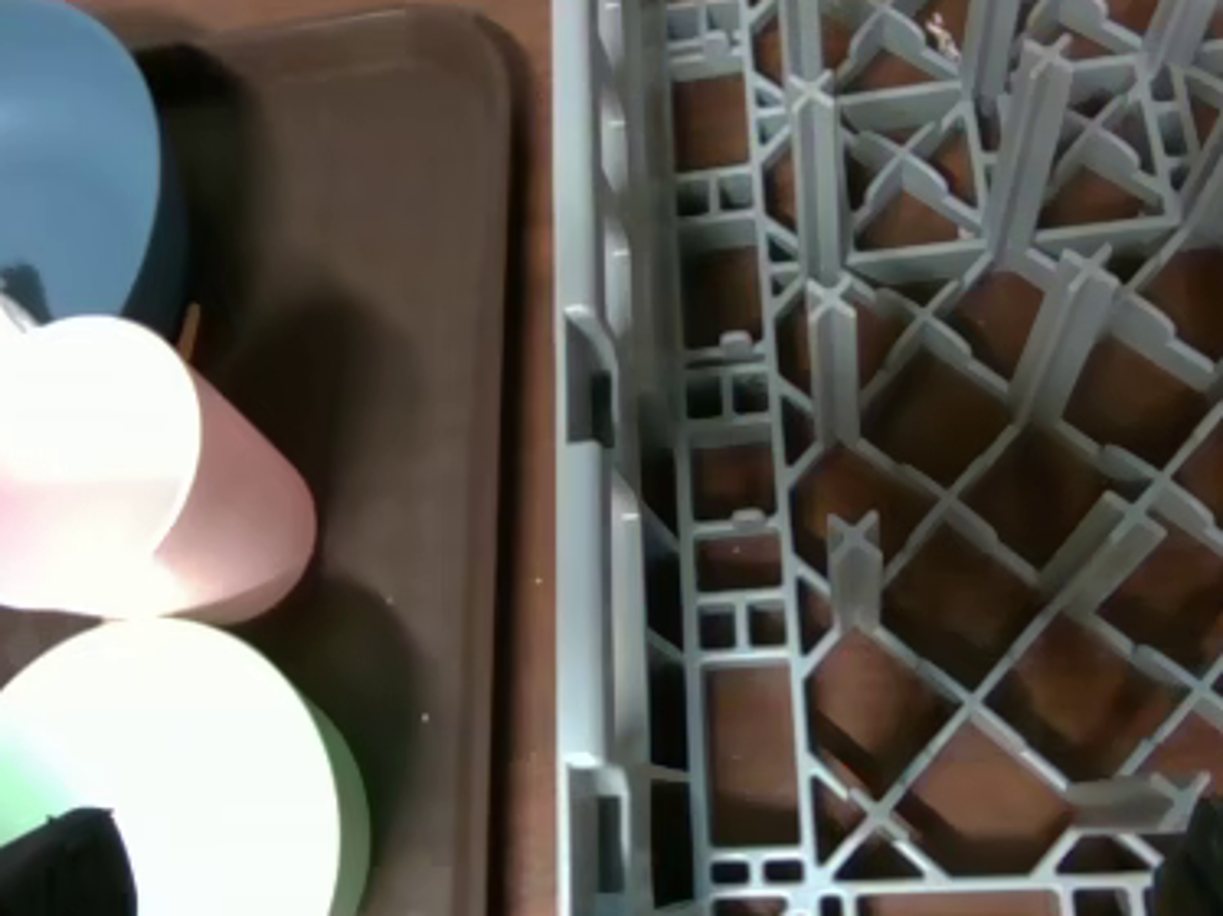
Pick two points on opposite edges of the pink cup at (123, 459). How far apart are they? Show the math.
Physical size: about 7.4 cm
Edges: (115, 617), (131, 326)
Apparent size = sqrt((131 - 115)^2 + (617 - 326)^2) = 291 px
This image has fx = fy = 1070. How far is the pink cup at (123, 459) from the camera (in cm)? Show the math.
Depth = focal length * physical size / apparent size = 1070 * 7.4 / 291 = 27.2 cm
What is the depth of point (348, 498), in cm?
33.9
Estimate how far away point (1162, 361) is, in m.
0.291
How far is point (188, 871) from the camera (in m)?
0.306
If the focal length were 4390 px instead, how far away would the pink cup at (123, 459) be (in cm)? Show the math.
Depth = focal length * physical size / apparent size = 4390 * 7.4 / 291 = 111.6 cm
